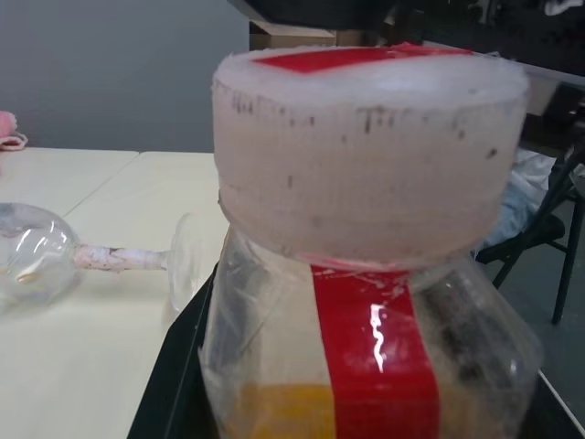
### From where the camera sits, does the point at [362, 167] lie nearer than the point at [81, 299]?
yes

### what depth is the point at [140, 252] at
0.246m

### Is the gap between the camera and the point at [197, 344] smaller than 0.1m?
yes

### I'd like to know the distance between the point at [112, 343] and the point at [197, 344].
0.195m

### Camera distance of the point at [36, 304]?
0.253m

